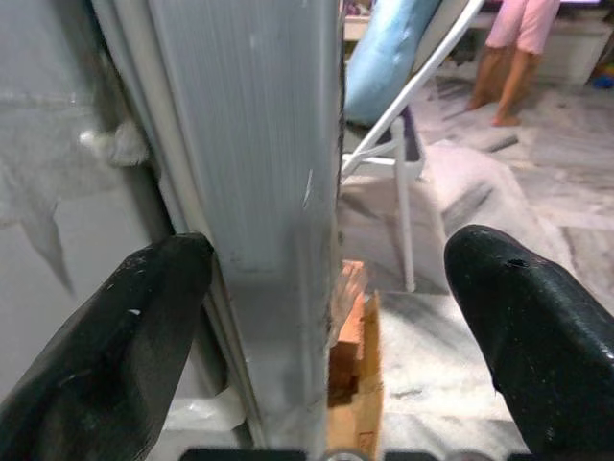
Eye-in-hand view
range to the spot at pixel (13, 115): 0.08 metres
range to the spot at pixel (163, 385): 0.07 metres
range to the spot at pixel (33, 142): 0.08 metres
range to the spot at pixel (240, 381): 0.16 metres
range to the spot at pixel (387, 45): 0.78 metres
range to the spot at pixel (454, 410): 0.84 metres
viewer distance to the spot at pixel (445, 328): 0.93 metres
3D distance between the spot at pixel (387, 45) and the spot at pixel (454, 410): 0.78 metres
